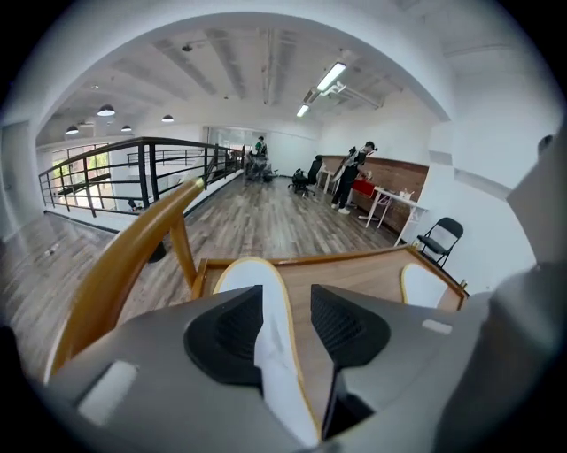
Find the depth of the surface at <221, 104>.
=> 4.32 m
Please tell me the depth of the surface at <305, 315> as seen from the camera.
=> 0.17 m
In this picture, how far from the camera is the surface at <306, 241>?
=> 1.61 m
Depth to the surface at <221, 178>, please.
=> 3.63 m
